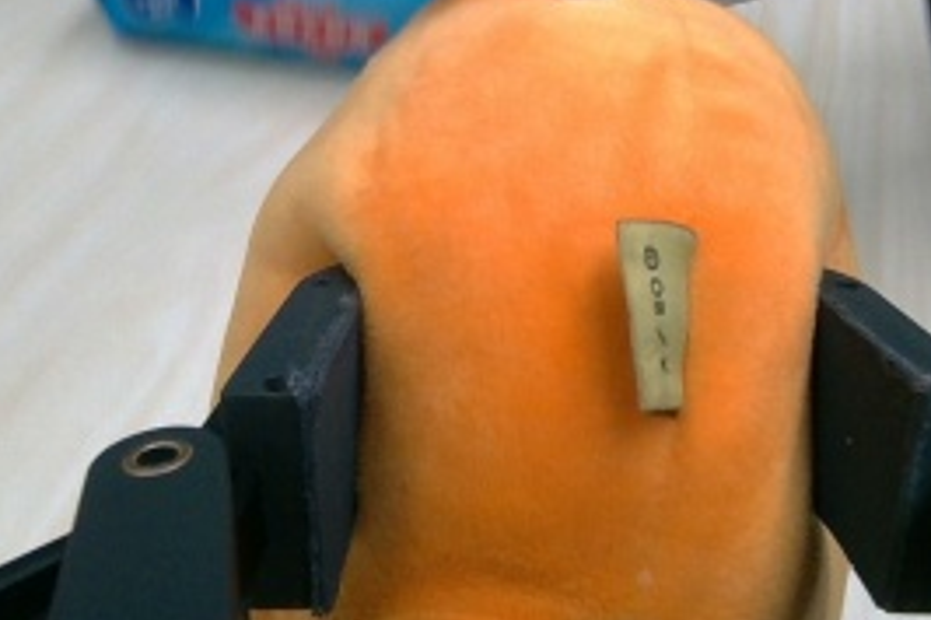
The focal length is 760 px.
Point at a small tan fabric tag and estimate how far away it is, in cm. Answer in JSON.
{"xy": [656, 317], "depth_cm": 7.7}
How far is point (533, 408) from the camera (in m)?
0.080
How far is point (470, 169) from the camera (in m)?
0.085
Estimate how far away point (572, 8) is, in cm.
9.3
